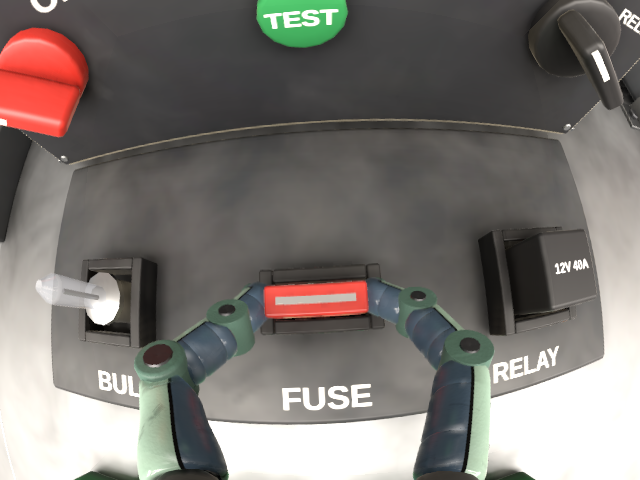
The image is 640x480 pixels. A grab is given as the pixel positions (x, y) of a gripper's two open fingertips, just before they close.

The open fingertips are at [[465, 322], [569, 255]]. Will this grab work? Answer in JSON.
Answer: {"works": true}

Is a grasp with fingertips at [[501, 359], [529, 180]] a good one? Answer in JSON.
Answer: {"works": false, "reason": "blocked"}

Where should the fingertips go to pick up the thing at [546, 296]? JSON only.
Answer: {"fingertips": [[519, 211], [534, 351]]}

